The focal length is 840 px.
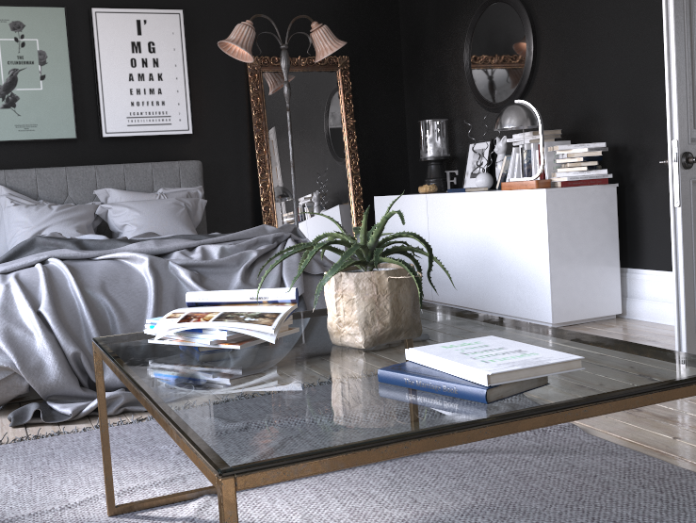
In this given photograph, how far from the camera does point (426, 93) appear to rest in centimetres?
765

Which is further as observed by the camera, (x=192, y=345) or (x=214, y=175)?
(x=214, y=175)

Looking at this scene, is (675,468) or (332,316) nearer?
(332,316)

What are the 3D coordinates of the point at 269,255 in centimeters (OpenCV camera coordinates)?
(-45, -3, 477)

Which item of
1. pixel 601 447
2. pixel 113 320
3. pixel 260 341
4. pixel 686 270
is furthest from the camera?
pixel 113 320

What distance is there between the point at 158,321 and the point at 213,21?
5585 mm

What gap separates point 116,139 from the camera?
22.7ft

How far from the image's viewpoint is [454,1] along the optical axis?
708 cm

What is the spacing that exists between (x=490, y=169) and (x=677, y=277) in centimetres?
317

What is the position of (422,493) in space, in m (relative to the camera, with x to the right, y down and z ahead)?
(0.23, 0.72, 2.62)

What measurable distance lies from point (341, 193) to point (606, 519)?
5535 mm

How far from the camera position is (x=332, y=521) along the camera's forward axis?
8.01 ft

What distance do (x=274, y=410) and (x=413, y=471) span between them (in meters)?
1.39

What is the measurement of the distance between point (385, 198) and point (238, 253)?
8.92 ft

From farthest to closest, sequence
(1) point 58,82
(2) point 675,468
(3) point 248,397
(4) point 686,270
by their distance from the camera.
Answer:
(1) point 58,82
(4) point 686,270
(2) point 675,468
(3) point 248,397

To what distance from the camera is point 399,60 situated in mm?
7985

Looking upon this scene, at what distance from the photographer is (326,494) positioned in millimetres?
2661

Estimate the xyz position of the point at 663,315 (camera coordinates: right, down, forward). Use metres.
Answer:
(1.95, 0.33, 5.23)

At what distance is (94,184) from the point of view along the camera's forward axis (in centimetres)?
671

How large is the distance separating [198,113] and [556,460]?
518 cm

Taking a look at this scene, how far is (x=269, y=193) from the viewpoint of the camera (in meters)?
7.37

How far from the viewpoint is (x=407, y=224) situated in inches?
269

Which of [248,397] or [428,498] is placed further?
[428,498]
